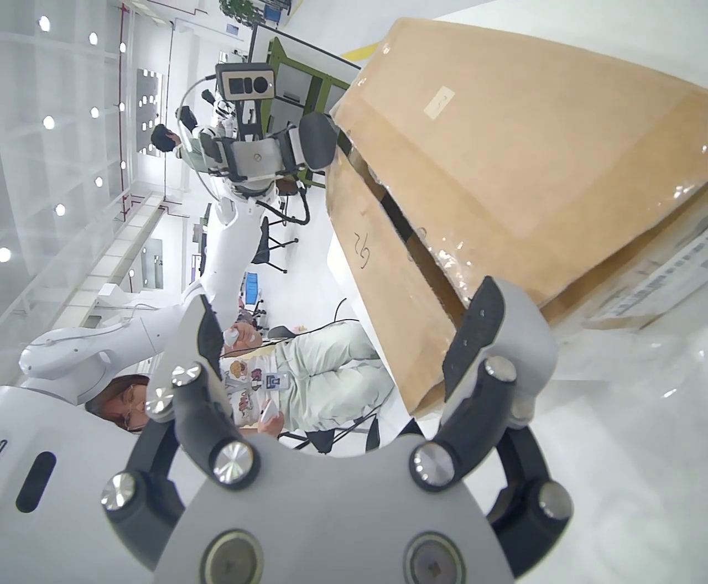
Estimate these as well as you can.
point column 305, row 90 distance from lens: 156.0 cm.
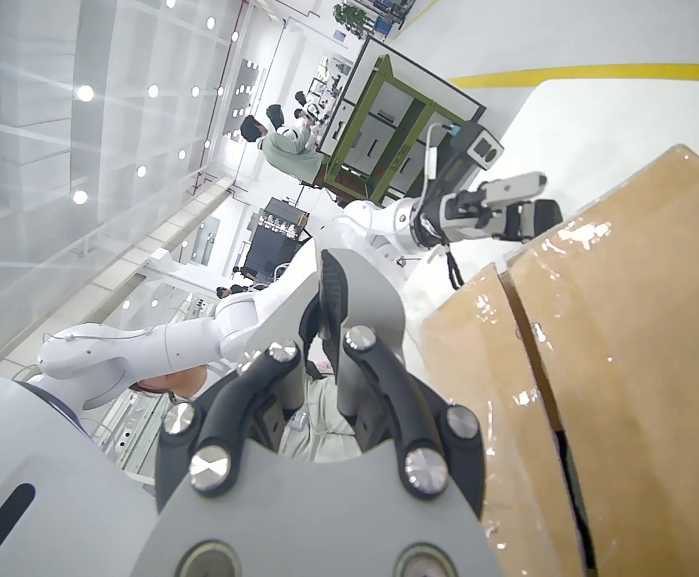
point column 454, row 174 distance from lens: 35.3 cm.
